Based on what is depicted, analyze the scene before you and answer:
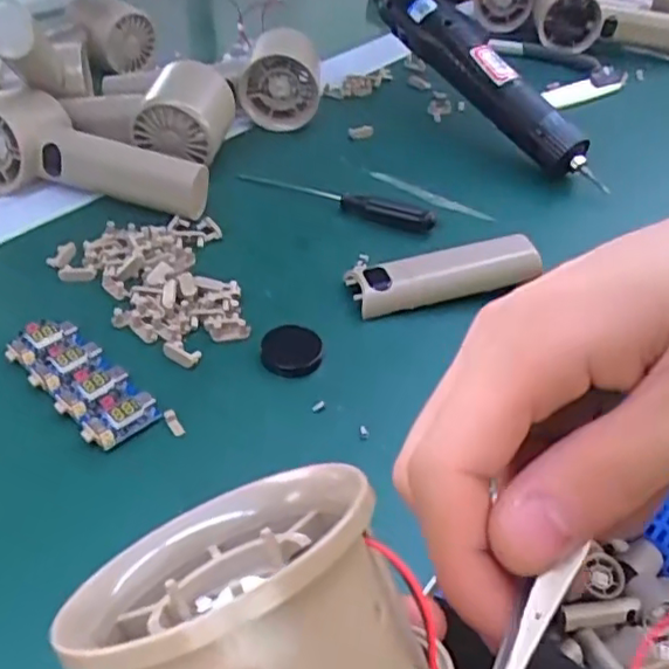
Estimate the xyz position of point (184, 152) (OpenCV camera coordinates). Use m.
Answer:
(-0.095, -0.115, 0.445)

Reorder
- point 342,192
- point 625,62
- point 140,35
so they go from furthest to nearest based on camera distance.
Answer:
point 625,62, point 140,35, point 342,192

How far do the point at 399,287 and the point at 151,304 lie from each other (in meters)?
0.128

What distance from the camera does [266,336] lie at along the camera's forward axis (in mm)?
348

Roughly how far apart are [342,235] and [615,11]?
1.467ft

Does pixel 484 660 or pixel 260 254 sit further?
pixel 260 254

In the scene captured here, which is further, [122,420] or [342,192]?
[342,192]

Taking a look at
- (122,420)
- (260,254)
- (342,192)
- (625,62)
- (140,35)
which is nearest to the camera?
(122,420)

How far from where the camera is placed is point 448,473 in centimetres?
15.0

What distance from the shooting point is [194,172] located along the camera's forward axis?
1.321 ft

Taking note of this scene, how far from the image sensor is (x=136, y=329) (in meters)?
0.346

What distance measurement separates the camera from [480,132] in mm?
506

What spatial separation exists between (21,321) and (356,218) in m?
0.202

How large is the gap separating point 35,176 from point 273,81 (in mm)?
178

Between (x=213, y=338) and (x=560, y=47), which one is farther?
(x=560, y=47)

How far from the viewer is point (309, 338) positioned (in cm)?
34.8

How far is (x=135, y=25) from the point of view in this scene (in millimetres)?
567

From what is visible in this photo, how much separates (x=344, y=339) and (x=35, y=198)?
0.211m

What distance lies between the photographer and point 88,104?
1.524 ft

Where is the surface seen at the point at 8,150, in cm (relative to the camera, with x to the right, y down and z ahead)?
(-19.4, -11.0, 41.8)

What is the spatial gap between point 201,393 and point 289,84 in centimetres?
27.1

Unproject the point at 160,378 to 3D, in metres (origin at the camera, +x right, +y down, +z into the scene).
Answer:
(-0.081, 0.020, 0.326)

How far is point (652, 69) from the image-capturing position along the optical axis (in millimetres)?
647
